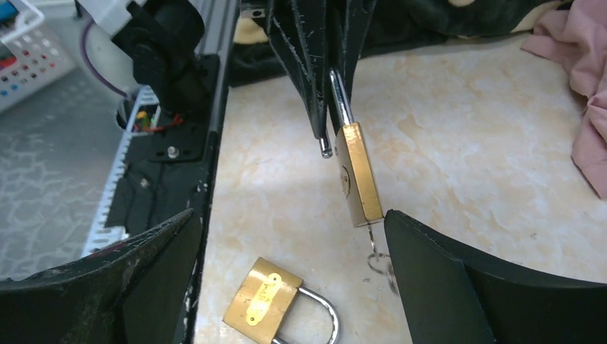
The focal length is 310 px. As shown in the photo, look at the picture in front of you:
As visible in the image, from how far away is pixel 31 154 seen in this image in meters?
0.41

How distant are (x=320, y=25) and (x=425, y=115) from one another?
0.931ft

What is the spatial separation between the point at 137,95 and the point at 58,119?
11.4 centimetres

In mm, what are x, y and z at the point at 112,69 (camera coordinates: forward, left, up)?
(489, 305, 166)

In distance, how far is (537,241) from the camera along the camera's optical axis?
30.4 cm

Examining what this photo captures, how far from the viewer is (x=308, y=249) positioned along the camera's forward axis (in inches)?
12.59

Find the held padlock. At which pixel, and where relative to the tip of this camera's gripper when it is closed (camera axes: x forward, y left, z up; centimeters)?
[358, 175], offset (0.0, -3.0, 2.0)

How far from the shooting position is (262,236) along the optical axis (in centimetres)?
33.2

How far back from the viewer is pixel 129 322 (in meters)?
0.09

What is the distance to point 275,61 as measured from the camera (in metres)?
0.46

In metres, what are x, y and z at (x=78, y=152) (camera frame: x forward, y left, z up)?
(0.405, 0.298, 0.029)

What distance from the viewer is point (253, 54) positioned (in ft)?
1.54

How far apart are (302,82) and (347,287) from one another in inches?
7.89

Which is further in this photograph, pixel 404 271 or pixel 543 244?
pixel 543 244

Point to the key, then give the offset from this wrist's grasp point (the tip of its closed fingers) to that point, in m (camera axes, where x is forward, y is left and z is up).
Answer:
(373,240), offset (0.169, -0.075, -0.047)

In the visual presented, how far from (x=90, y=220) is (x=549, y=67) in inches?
24.43

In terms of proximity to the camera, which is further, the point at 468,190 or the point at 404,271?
the point at 468,190

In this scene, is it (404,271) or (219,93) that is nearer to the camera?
(404,271)

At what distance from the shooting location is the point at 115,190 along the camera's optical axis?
1.210 feet
